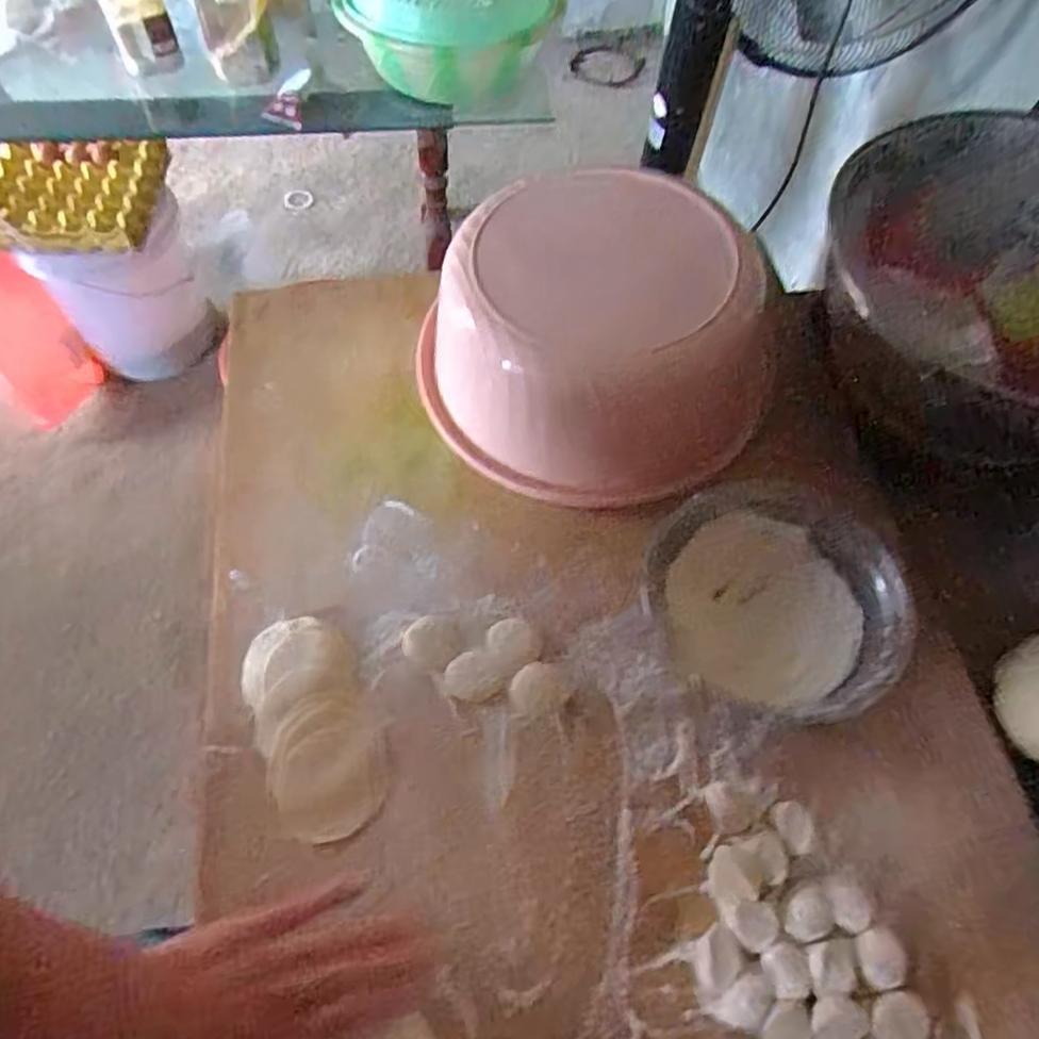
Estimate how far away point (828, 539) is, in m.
0.537
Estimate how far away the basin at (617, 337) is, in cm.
63.3
